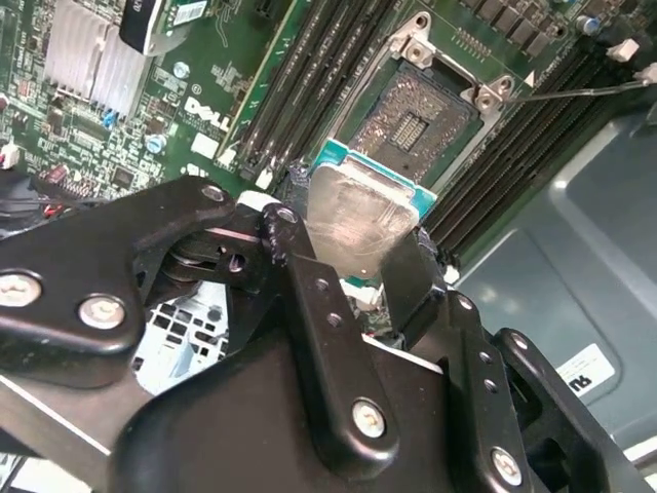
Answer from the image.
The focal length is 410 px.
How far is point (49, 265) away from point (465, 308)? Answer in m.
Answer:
Roughly 0.100 metres.
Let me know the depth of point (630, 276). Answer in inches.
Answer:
Depth: 7.0 inches.
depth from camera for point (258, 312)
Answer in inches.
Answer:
Around 3.9 inches.
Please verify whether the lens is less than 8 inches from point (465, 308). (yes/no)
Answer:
yes
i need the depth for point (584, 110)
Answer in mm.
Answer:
Roughly 219 millimetres from the viewpoint.
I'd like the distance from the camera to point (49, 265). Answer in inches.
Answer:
2.5 inches from the camera.
